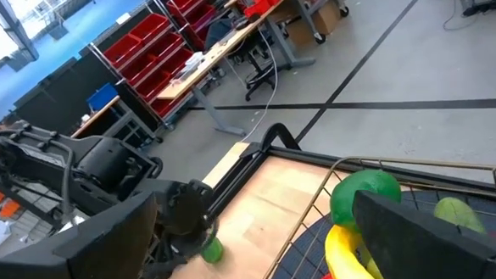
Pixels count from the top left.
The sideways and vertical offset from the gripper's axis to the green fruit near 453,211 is 207 millimetres right and 88 millimetres down.
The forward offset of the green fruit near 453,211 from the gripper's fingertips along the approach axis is 130 millimetres.
